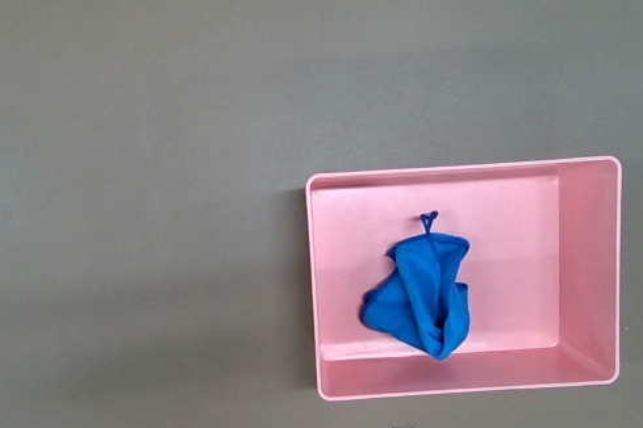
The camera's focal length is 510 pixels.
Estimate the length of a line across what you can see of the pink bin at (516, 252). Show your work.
True span ≈ 32.9 cm
Edges: (314, 288), (618, 269)
Span in pixels = sqrt((618 - 314)^2 + (288 - 269)^2) = 305 px
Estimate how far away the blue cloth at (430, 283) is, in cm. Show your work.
True span ≈ 13.7 cm
Edges: (404, 341), (453, 235)
Span in pixels = sqrt((453 - 404)^2 + (341 - 235)^2) = 117 px
Distance = focal length * true span / span in pixels = 510 * 13.7 / 117 = 59.7 cm
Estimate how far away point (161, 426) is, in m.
0.66
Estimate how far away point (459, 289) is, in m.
0.60
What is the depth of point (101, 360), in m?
0.65
